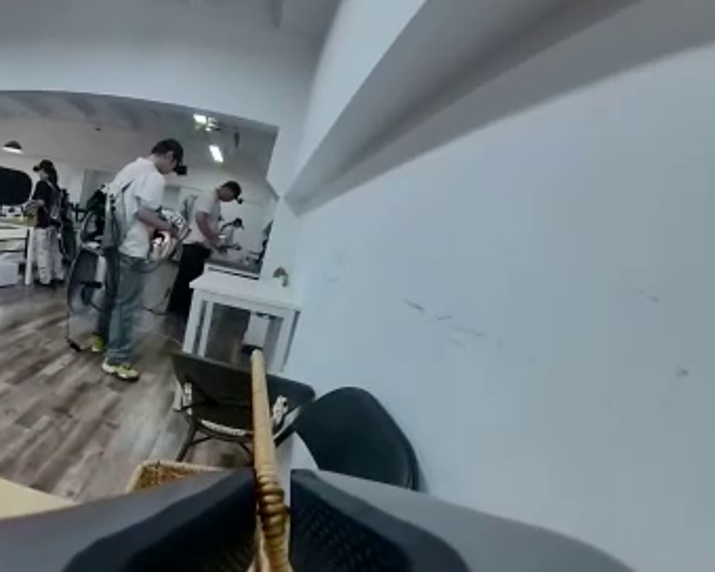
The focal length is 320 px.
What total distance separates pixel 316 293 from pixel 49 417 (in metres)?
1.496

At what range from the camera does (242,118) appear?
268.1cm

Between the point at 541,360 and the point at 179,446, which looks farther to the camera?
the point at 179,446

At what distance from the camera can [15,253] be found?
8.888 ft

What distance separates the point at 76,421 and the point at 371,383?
149.7 cm

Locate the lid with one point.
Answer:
(268, 488)

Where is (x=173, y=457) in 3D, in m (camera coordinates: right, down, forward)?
(-0.820, 0.795, 1.160)

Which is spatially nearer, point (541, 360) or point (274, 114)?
point (541, 360)

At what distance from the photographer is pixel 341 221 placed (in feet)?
4.380

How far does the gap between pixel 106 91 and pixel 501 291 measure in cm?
360.4

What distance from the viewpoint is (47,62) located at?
1.899 meters

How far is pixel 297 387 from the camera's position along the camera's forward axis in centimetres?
96.9

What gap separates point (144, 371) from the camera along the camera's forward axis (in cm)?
184.8

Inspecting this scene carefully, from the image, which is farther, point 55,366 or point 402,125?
point 55,366

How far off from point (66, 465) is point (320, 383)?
112.4cm

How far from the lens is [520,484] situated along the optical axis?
314mm

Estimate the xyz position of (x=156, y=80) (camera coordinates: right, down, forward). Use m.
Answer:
(-1.753, -2.016, 2.350)

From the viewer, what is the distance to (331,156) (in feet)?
4.581
